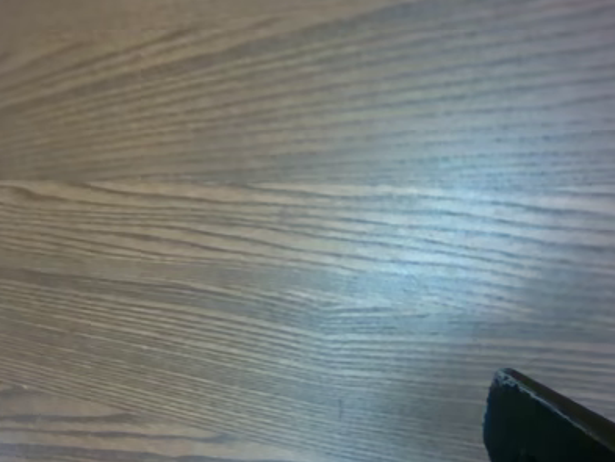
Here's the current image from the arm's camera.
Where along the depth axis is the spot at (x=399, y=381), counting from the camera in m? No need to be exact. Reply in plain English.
Depth: 0.30 metres.

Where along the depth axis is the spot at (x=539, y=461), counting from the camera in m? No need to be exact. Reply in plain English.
Depth: 0.09 metres.

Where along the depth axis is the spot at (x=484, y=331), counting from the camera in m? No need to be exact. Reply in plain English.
Depth: 0.30 metres.

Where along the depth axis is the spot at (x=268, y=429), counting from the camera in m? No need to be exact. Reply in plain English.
Depth: 0.32 metres.

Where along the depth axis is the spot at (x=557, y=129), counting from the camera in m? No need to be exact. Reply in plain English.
Depth: 0.30 metres.

